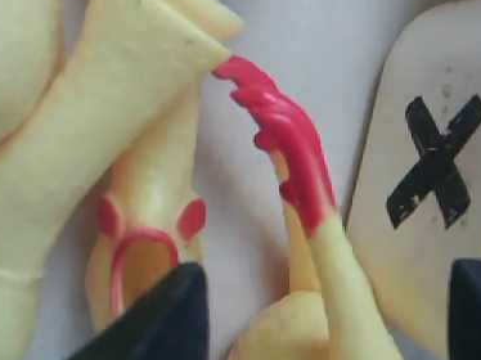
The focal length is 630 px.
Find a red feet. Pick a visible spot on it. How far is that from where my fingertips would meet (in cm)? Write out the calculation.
Where the fingertips would meet: pixel (326, 305), depth ≈ 12.0 cm
Red feet: pixel (287, 133), depth ≈ 17.5 cm
Forward = object depth - fingertip depth = 17.5 - 12.0 = 5.5 cm
Right of the fingertips ≈ -1.1 cm
Down from the fingertips ≈ -3.3 cm
Distance = √(forward² + right² + down²) = √(5.5² + (-1.1)² + (-3.3)²) = 6.5 cm
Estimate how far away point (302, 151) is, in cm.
17.7
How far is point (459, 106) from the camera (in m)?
0.243
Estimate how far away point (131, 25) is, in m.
0.159
